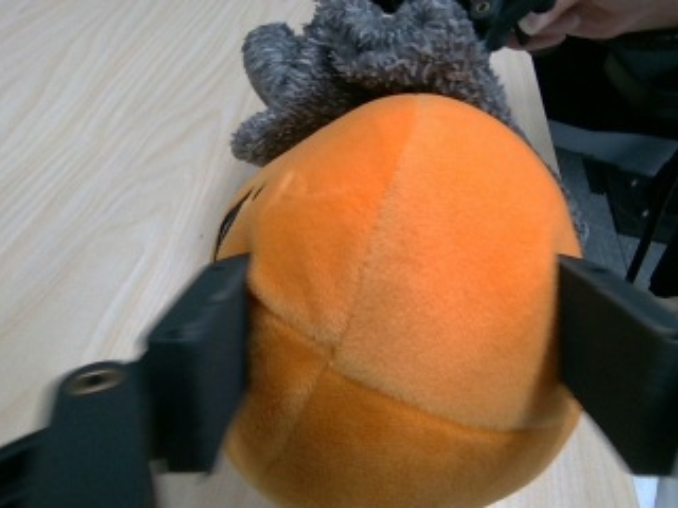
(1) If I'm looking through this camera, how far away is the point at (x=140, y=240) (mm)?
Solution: About 236 mm from the camera.
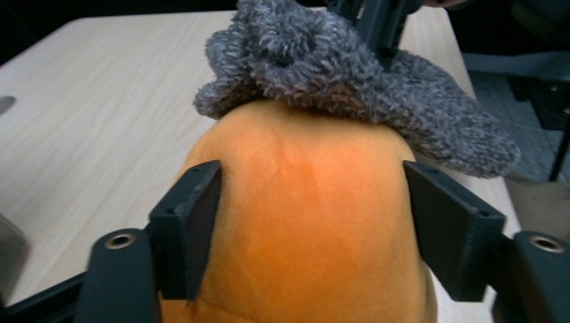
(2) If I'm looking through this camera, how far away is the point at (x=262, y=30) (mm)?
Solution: About 108 mm from the camera.
